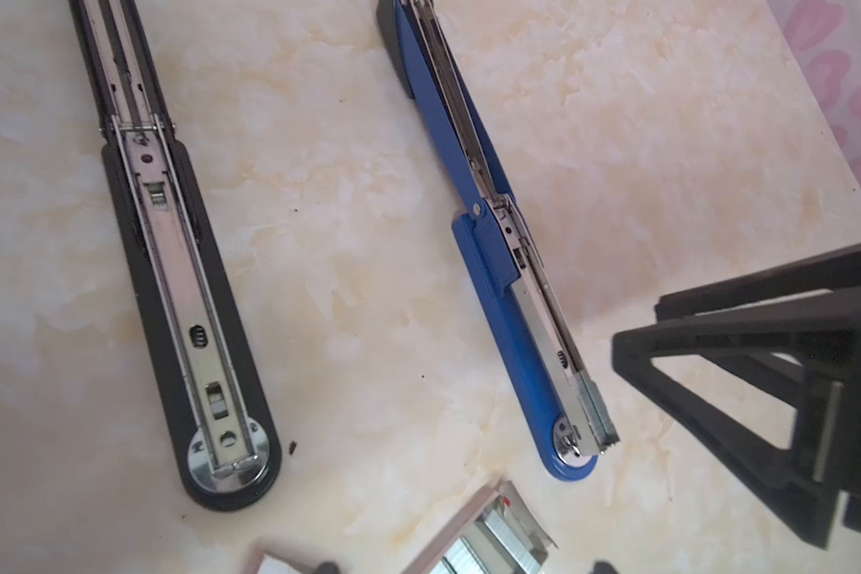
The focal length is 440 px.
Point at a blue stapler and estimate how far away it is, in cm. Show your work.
Location: (568, 421)
Opposite edges: (455, 235), (518, 208)
Apparent size = √((518 − 455)² + (235 − 208)²) = 69 px
Real size ≈ 3.7 cm
Depth = focal length × real size ÷ apparent size = 440 × 3.7 ÷ 69 = 23.6 cm
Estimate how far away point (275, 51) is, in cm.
23.9
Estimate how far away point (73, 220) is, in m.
0.181
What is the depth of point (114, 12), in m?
0.183
